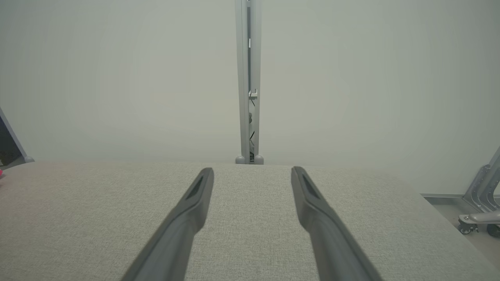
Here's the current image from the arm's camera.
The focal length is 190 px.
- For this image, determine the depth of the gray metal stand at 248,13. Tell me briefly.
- The camera is 58.2 cm from the gray metal stand at 248,13.
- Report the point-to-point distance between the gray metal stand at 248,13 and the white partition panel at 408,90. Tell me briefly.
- 59.1 cm
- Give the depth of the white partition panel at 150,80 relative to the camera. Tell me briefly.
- I'd say 66.5 cm.
